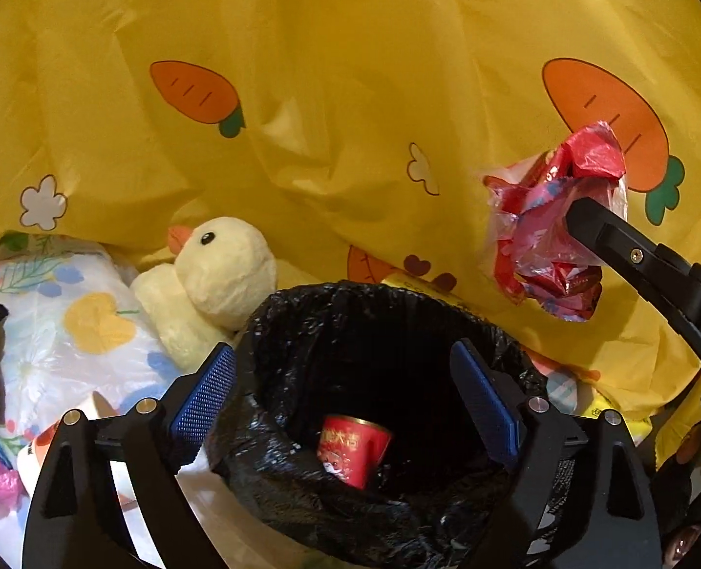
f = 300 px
[request] Any bin in view? Reply YES or NO.
[reply] YES
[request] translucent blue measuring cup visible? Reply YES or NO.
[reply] NO
[request] What distance is the surface at (373, 235) from the camera at? Round it.
[reply] roughly 39 cm
[request] What's the z-distance of the plush duck from the camera? Round it. It may not be in the frame, in which case answer missing.
[reply] roughly 30 cm
[request] Work out how far the surface at (583, 162) is from the camera's viewpoint. Round it.
[reply] roughly 8 cm
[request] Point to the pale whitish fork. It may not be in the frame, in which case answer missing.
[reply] missing
